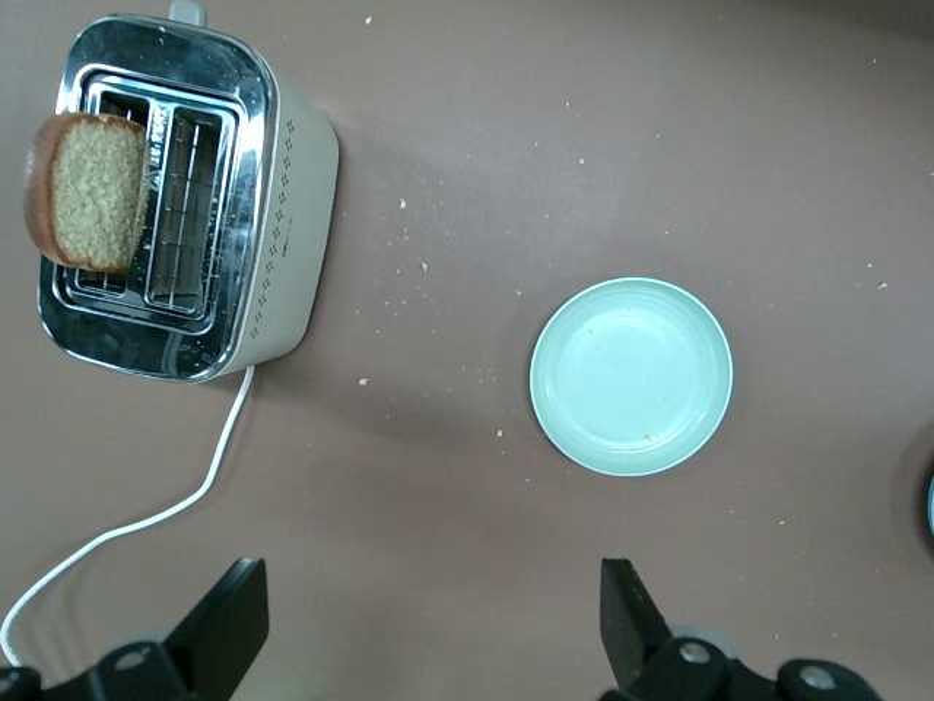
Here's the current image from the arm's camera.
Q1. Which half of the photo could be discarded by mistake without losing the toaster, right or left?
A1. right

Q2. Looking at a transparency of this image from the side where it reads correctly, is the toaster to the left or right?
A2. left

